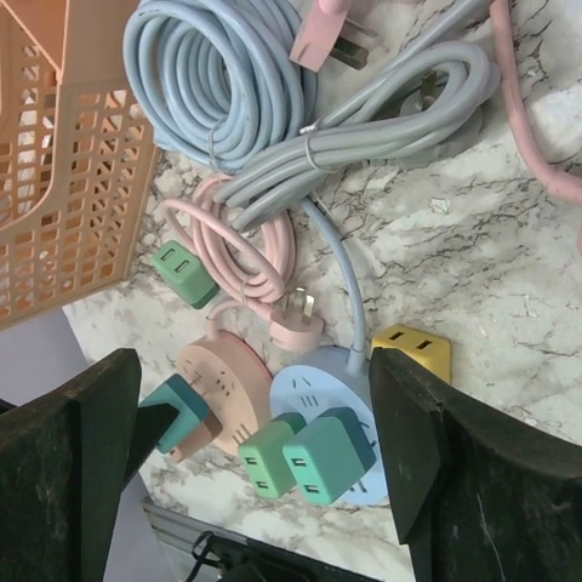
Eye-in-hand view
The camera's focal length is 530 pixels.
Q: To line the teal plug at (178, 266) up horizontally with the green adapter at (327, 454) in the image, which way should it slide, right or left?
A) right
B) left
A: A)
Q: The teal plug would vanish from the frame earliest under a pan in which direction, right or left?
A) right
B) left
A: A)
